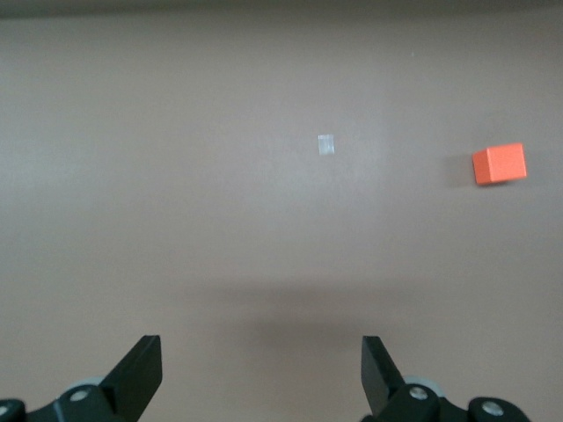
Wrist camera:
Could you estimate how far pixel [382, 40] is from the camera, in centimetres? 54.4 cm.
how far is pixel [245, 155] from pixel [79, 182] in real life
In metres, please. 0.302 m.
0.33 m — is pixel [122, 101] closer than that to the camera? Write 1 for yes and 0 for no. 0
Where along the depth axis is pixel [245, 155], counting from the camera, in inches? 22.3 in.
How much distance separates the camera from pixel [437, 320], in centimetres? 53.9 cm.
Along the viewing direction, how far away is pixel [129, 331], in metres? 0.590 m.
